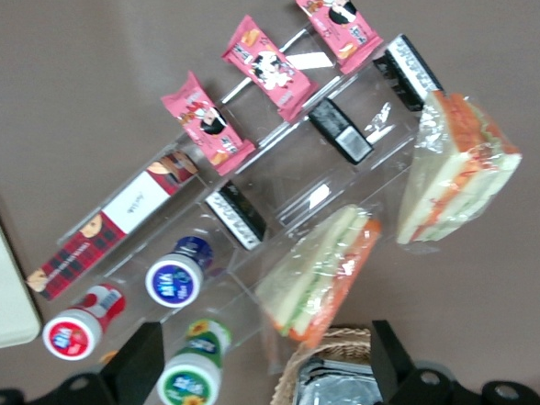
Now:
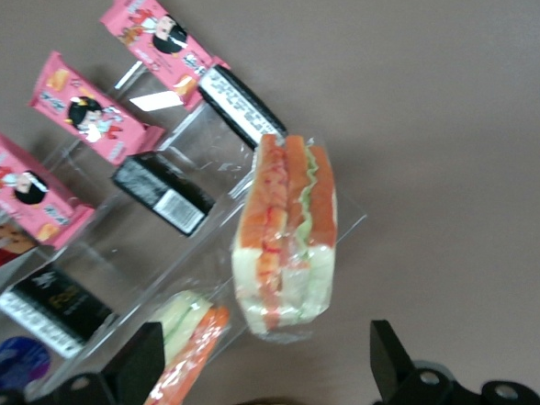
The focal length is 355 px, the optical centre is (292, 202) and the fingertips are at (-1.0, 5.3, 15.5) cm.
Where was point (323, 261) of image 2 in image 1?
[509, 167]
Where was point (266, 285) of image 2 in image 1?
[454, 186]
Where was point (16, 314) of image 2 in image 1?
[219, 210]
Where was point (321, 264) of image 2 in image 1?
[507, 168]
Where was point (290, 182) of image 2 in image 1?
[467, 121]
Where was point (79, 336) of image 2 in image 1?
[258, 234]
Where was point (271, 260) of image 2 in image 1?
[474, 163]
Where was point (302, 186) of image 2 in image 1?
[479, 125]
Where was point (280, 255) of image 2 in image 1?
[478, 160]
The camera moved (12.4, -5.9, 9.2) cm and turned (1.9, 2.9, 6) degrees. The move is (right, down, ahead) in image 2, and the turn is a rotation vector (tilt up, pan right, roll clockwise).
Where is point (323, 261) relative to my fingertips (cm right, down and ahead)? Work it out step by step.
Match in image 1: (509, 167)
Lens distortion: small
Without the rotation = (509, 167) rotated by (-1.9, -2.9, -6) degrees = (480, 159)
Parallax in x = 480 - 323 = 157 px
Pixels from centre = 480 - 292 = 188 px
Depth = (focal length * move right - pixels from centre * move ahead) / parallax = (355 * 12.4 - 188 * 9.2) / 157 = (4402 - 1729.6) / 157 = 2672.4 / 157 = 17.0 cm
Right of the camera = (x - centre x) * depth / focal length = (323 - 292) * 17.0 / 355 = 1.5 cm
Down from the camera = (y - centre y) * depth / focal length = (261 - 202) * 17.0 / 355 = 2.8 cm
From the fingertips = (right, down, depth) - fingertips = (1.5, 2.8, 17.0) - (-1.0, 5.3, 15.5) = (2.5, -2.5, 1.5) cm
If I closed now, would that point be between the fingertips? no
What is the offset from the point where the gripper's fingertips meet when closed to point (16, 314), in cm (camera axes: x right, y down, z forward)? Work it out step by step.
Match in image 1: (219, 210)
Lens distortion: small
Without the rotation = (219, 210) rotated by (-1.9, -2.9, -6) degrees = (202, 231)
Parallax in x = 202 - 16 = 186 px
Pixels from centre = 202 - 292 = -90 px
Depth = (focal length * move right - pixels from centre * move ahead) / parallax = (355 * 12.4 - (-90) * 9.2) / 186 = (4402 - (-828)) / 186 = 5230 / 186 = 28.1 cm
Right of the camera: about -22.2 cm
Down from the camera: about 9.0 cm
From the fingertips = (right, down, depth) - fingertips = (-22.2, 9.0, 28.1) - (-1.0, 5.3, 15.5) = (-21.2, 3.7, 12.6) cm
If I closed now, would that point be between the fingertips? no
